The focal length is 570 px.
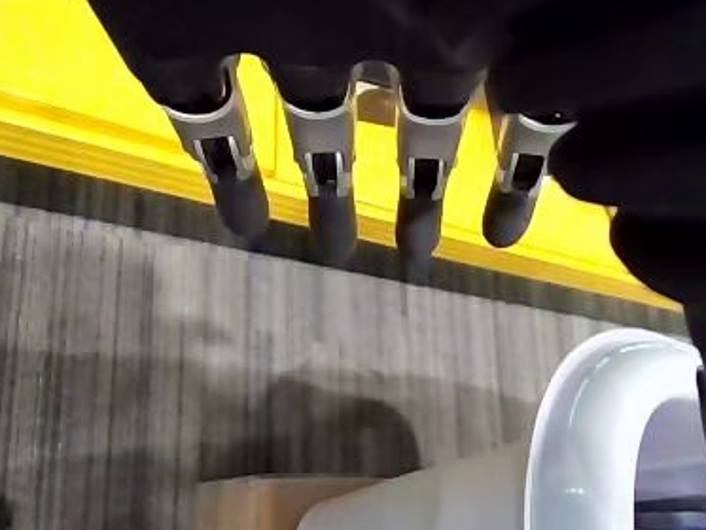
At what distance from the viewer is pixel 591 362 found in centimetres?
21.1

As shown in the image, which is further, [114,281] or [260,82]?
[114,281]

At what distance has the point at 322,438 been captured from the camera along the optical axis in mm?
610

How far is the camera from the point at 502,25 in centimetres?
6.2

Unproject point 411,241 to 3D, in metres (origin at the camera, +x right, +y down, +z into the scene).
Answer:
(0.019, -0.007, 0.185)

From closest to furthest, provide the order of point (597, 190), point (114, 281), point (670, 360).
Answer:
point (597, 190)
point (670, 360)
point (114, 281)

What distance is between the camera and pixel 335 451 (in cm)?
61.0

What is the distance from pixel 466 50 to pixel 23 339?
22.29 inches

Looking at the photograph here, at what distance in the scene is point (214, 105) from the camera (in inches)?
5.24

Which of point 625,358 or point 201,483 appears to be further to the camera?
point 201,483

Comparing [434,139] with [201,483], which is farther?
[201,483]

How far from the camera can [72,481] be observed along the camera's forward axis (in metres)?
0.52

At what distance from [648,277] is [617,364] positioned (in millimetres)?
161

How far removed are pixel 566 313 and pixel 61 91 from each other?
26.12 inches

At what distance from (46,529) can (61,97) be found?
346mm

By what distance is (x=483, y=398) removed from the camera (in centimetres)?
70.4

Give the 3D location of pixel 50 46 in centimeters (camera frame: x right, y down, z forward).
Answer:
(-18.2, -13.1, 40.2)

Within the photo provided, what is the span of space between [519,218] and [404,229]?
3.8 centimetres

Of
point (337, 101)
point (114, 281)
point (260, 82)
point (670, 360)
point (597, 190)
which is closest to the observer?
point (597, 190)

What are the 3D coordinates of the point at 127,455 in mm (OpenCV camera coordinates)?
(-201, 174, 541)

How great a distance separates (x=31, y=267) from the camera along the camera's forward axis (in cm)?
56.6

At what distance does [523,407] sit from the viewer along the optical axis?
723 millimetres

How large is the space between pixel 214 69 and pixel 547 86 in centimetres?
7.5
